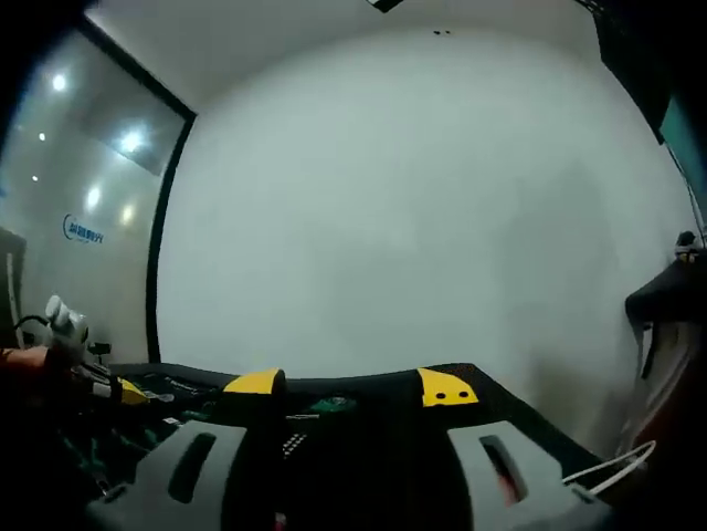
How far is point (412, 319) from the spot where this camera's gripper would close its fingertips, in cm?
46.4

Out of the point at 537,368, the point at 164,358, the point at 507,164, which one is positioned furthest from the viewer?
the point at 164,358

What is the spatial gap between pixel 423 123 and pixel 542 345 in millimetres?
768

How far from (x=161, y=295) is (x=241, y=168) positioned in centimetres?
71.0

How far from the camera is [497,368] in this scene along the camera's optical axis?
0.47 m

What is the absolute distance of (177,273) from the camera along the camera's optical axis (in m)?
0.83

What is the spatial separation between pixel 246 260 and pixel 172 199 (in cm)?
73.2

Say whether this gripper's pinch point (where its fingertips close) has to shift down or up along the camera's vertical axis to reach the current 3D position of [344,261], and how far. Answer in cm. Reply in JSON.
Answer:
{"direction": "up", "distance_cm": 6.4}

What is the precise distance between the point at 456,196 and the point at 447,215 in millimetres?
65

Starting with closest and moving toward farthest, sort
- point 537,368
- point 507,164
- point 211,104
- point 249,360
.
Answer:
point 537,368, point 507,164, point 249,360, point 211,104

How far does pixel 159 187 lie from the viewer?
3.066ft

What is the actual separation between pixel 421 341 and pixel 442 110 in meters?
0.75

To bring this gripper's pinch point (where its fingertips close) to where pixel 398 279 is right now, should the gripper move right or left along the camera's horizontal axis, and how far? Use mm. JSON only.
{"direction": "right", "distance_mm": 111}

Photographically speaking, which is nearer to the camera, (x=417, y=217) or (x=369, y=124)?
(x=417, y=217)

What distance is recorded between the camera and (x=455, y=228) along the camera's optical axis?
569mm

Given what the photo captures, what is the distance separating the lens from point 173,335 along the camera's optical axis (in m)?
0.79

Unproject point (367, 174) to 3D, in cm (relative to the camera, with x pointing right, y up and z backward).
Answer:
(5.1, 27.2, -66.7)

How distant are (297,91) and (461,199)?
0.88m

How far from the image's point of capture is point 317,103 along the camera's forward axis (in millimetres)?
795

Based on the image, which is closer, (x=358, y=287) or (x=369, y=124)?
(x=358, y=287)

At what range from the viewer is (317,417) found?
23.4 cm

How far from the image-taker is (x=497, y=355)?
0.48m

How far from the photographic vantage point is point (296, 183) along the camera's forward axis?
0.73 meters

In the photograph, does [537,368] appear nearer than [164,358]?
Yes

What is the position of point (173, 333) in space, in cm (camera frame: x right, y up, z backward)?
(-77.7, -30.3, -78.7)

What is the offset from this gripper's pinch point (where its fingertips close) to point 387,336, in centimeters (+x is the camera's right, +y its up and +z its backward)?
(8.2, -12.7, -44.2)

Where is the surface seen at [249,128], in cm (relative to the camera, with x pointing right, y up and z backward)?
(-46.7, 62.8, -88.0)
